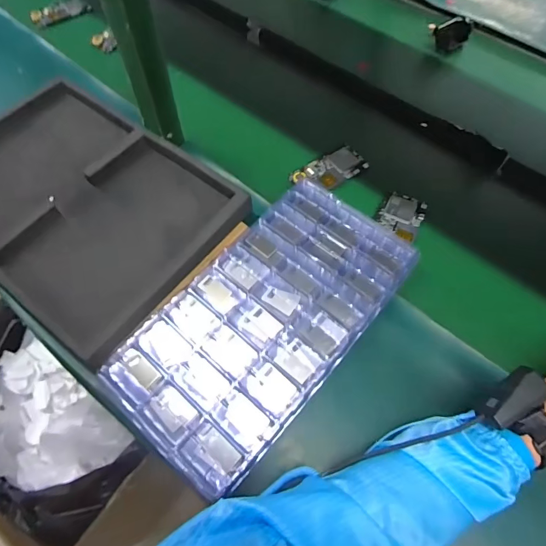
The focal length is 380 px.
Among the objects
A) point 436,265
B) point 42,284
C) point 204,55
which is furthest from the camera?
point 204,55

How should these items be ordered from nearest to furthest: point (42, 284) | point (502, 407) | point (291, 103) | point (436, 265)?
point (502, 407)
point (42, 284)
point (436, 265)
point (291, 103)

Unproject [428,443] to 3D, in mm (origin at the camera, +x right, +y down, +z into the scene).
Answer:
(155, 171, 384)

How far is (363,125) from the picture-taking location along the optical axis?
67.3 cm

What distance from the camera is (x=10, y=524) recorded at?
24.72 inches

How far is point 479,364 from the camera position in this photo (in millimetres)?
461

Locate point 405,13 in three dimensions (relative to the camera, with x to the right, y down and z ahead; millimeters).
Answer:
(288, -563, 835)

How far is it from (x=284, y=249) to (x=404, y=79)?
0.565 meters

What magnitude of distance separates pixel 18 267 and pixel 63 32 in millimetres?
601

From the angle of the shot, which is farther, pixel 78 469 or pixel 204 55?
pixel 204 55

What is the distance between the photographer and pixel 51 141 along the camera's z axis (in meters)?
0.660

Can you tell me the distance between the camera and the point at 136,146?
23.64 inches

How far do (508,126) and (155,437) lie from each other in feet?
2.751

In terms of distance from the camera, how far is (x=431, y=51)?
2.610 feet

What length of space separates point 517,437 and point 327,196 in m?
0.367

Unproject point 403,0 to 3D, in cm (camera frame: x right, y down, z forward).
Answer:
(28.6, -59.8, 84.5)

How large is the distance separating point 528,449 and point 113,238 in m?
0.547

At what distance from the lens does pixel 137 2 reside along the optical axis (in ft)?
1.430

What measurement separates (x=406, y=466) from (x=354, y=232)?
29.7 centimetres

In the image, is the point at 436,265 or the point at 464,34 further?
the point at 464,34

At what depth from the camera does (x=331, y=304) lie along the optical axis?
0.498m

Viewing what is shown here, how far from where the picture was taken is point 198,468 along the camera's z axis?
0.411 meters
